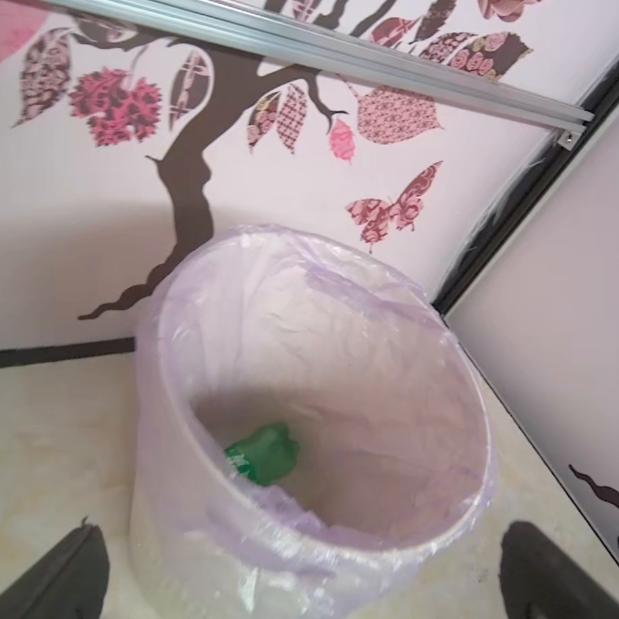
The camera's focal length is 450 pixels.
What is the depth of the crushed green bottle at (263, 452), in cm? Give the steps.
Physical size ≈ 6.1 cm
Endpoints: (252, 434), (280, 479)
Apparent size = √((280 − 252)² + (479 − 434)²) = 53 px
Distance = focal length × physical size ÷ apparent size = 450 × 6.1 ÷ 53 = 51.8 cm
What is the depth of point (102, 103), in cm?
43.0
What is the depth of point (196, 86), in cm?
45.9
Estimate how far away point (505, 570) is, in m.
0.095
